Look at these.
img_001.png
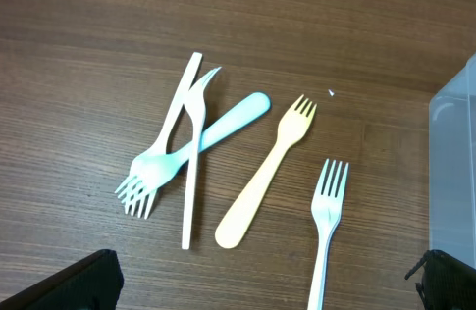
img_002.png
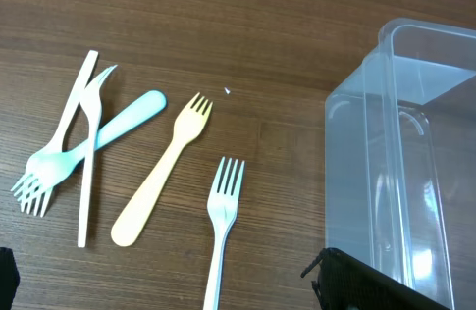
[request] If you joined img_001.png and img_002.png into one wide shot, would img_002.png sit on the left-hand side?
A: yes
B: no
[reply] B
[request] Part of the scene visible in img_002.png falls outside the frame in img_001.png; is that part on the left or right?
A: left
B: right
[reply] B
